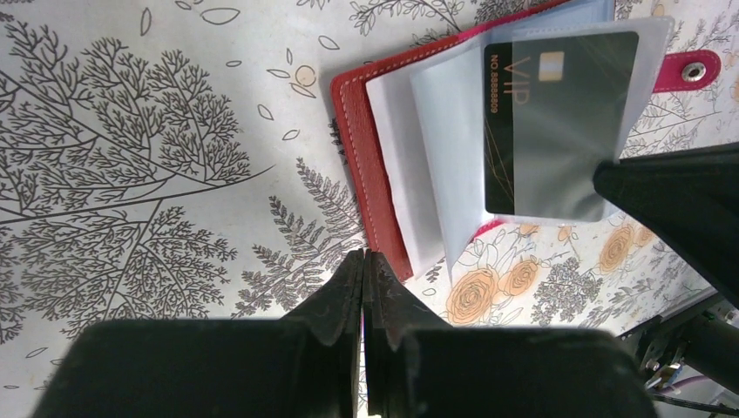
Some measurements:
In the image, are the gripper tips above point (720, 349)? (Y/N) Y.
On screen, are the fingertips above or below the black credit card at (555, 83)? Below.
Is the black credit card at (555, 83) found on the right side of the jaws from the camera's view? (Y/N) Y.
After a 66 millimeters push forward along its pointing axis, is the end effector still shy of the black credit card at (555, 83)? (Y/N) N.
